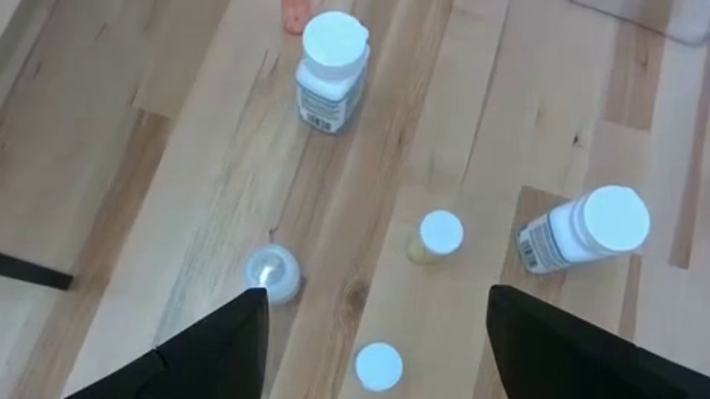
At what distance from the camera does the surface at 318,282 appear (cm)? No need to be exact. Answer: about 34 cm
Please report the distance between the lens and the surface at 553,378. Report lengths in cm. No need to be exact. Answer: about 8 cm
closer to camera: the surface at 599,106 or the surface at 541,362? Answer: the surface at 541,362
Of the two, the surface at 437,231 and the surface at 76,148, which one is farther back? Answer: the surface at 76,148
I want to know how far the surface at 406,155 is from the camera. Report lengths in cm. No need to be exact. Answer: about 37 cm
